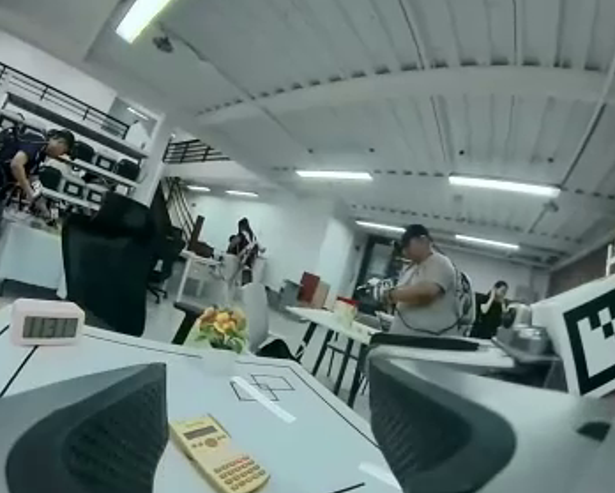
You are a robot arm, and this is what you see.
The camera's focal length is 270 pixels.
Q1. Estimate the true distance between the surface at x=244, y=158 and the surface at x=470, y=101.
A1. 365.2 centimeters

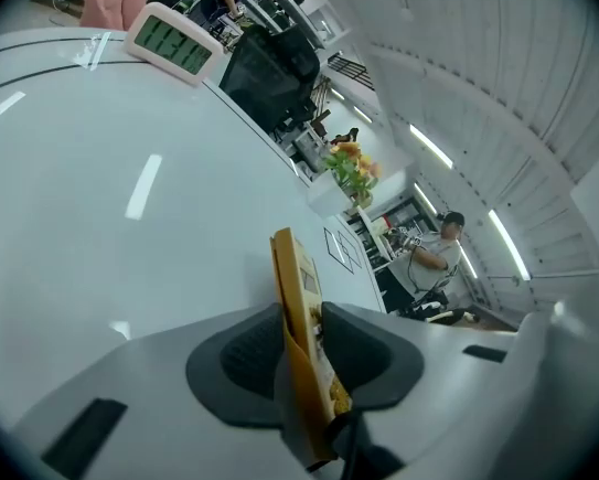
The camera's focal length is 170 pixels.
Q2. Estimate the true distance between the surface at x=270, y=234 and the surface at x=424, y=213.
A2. 546.7 centimeters

